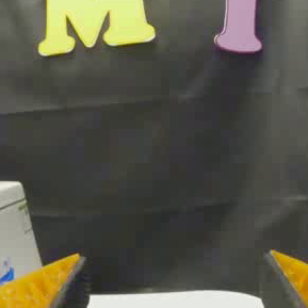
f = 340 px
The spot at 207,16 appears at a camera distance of 85.4 cm.
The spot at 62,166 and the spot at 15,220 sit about 33.2 cm from each other.
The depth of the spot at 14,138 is 91.4 cm.
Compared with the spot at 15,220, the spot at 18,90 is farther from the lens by 30.6 cm.
